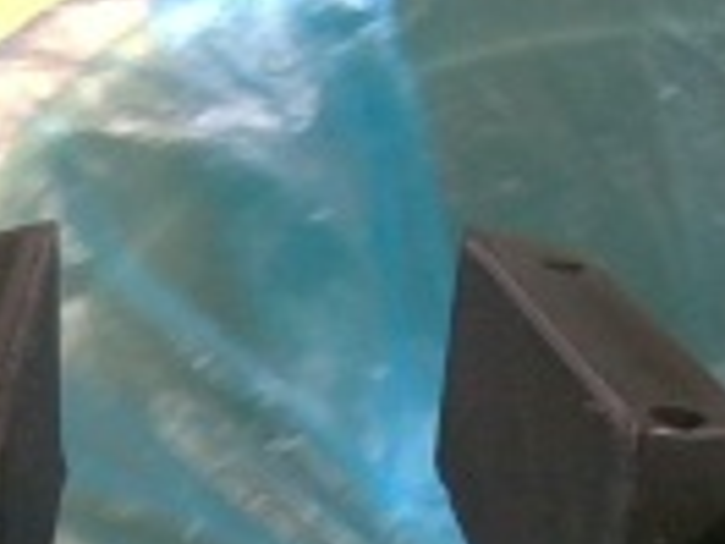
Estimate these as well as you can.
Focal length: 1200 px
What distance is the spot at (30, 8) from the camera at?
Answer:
47.0 centimeters or so.
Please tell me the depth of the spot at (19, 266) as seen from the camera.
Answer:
Roughly 9.7 centimeters.
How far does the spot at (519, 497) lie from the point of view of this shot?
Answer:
Roughly 9.5 centimeters from the viewpoint.
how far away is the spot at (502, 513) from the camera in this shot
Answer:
The depth is 9.8 centimeters.
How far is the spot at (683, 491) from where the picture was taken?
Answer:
The depth is 7.9 centimeters.
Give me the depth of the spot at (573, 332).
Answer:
I'd say 9.2 centimeters.
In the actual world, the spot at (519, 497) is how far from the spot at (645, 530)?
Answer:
My estimate is 1.7 centimeters.
